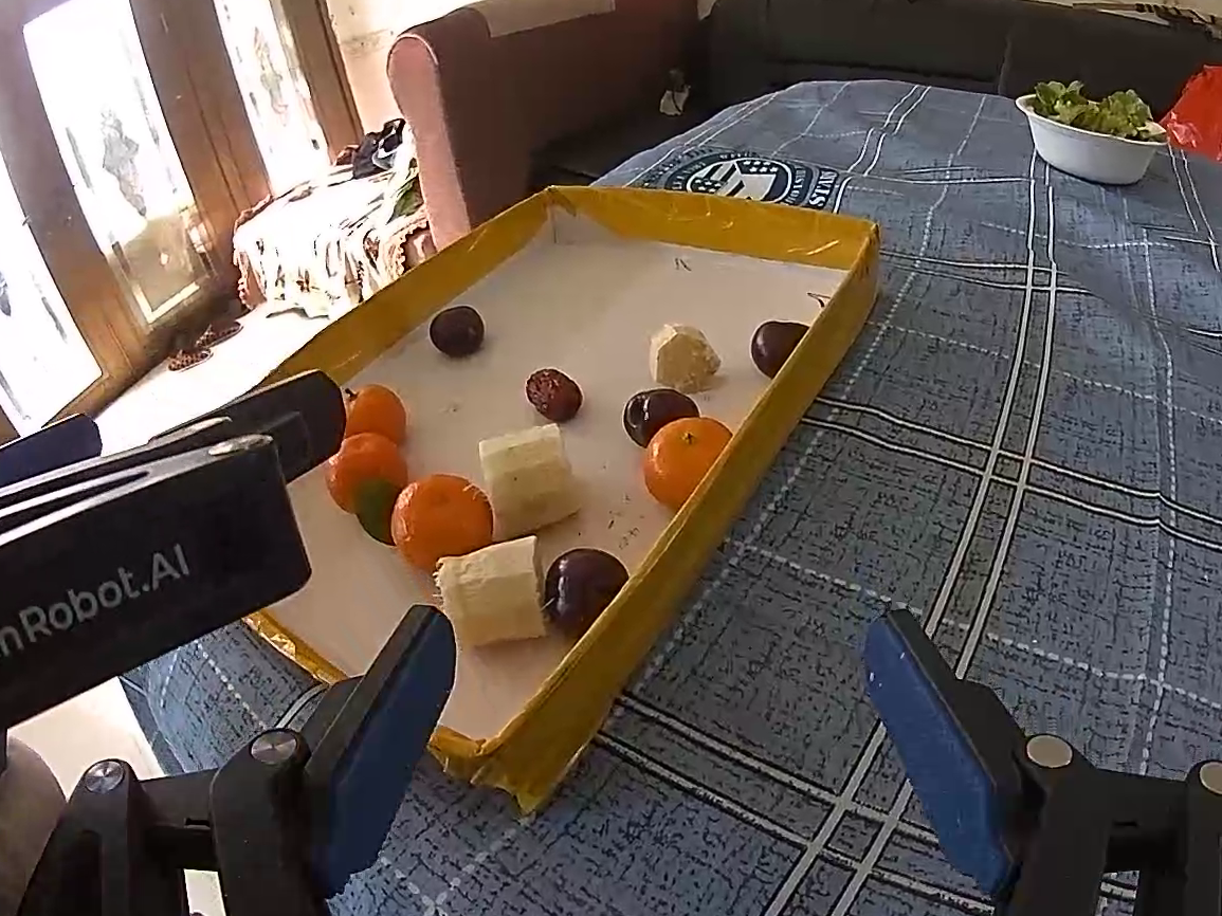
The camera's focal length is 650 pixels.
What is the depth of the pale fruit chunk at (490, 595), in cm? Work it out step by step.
True size ~ 2.9 cm
Opposite edges: (483, 548), (498, 641)
Size in the image = sqrt((498 - 483)**2 + (641 - 548)**2) = 94 px
Depth = focal length * true size / size in the image = 650 * 2.9 / 94 = 20.1 cm
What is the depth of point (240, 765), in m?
0.063
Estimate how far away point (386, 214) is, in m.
1.699
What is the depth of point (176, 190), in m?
2.209
